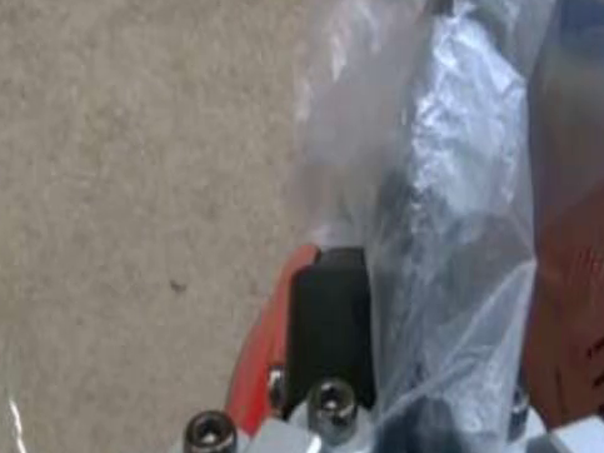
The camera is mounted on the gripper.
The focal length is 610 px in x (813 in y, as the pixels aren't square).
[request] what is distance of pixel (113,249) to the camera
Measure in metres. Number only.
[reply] 0.44
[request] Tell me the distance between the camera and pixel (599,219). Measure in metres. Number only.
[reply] 0.22
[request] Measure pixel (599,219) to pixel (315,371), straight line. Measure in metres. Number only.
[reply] 0.16
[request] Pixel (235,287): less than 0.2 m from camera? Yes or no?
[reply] no
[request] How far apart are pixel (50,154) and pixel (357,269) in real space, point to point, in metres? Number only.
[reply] 0.39
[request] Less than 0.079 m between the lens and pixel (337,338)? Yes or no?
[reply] no
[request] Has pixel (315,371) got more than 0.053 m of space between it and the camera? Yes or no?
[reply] yes
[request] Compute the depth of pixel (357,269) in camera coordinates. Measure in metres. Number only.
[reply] 0.11
